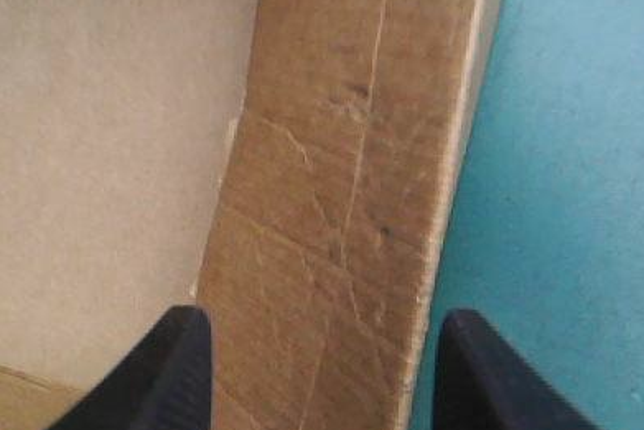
Horizontal and vertical move so the jaws point at the box at x=177, y=51 in inches? Just the number. Positive means right and down.
[-2.0, -0.1]

find the forward offset of the box at x=177, y=51 from the fingertips along the gripper's pointing direction
In inches, please. Just the number.
7.3

